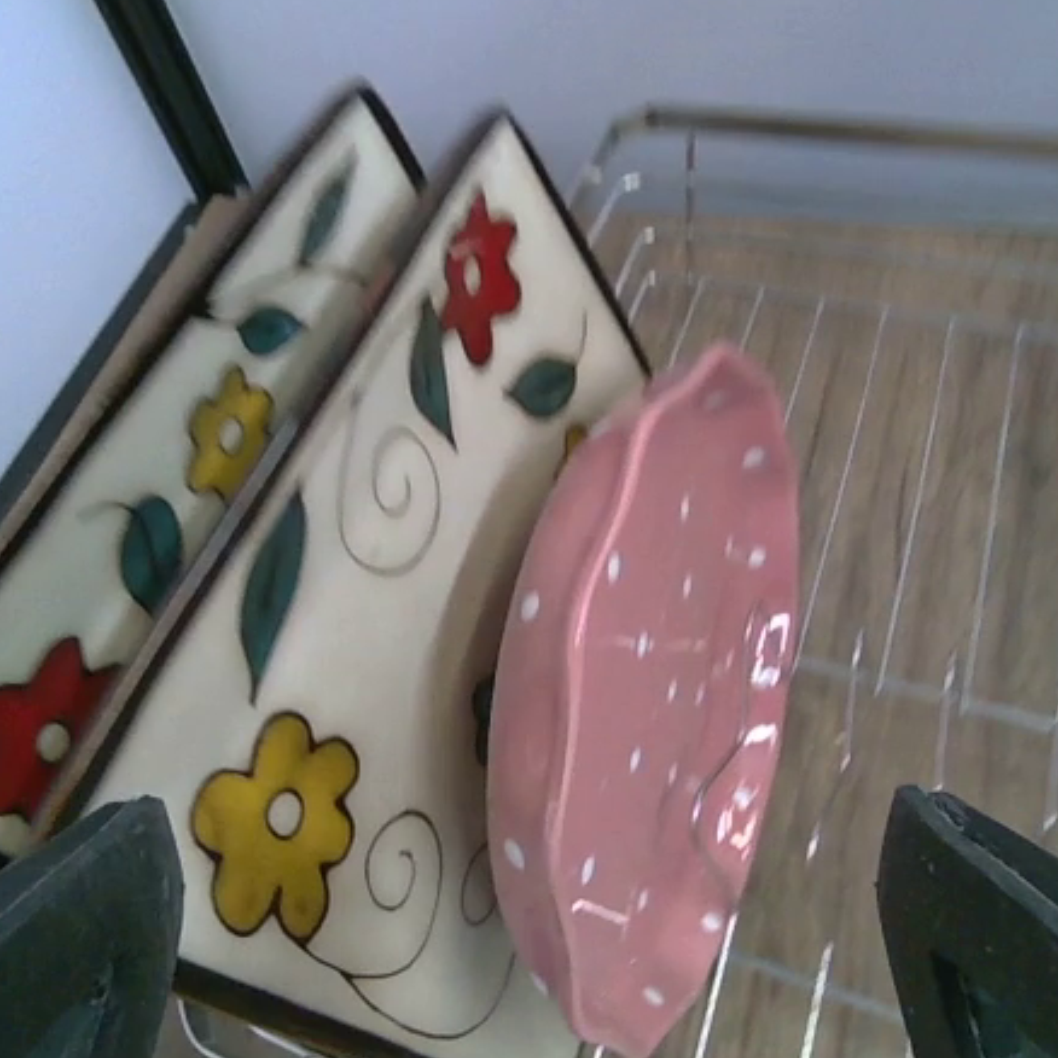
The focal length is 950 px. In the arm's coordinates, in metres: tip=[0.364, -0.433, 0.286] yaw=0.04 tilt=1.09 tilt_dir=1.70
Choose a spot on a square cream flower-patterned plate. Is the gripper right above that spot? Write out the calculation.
Square cream flower-patterned plate: pixel (356, 648)
Going straight down, the gripper lands: below the picture
Gap right in the picture ≈ -0.056 m
Gap up in the picture ≈ 0.075 m
Picture right, in the arm's axes = (cos(yaw), sin(yaw)) = (cos(0.04), sin(0.04)) = (0.999, 0.040)
Picture up, in the arm's axes = (-sin(yaw), cos(yaw)) = (-0.040, 0.999)
Move = gap right × picture right + gap up × picture up = -0.056 × (0.999, 0.040) + 0.075 × (-0.040, 0.999) = (-0.059, 0.073) m
New position = tip + move = (0.364, -0.433) + (-0.059, 0.073) = (0.305, -0.360) m
Distance to move = √((-0.059)² + 0.073²) = 0.094 m
Lined up (within 0.02 m)? 0.094 ≥ 0.02, so no
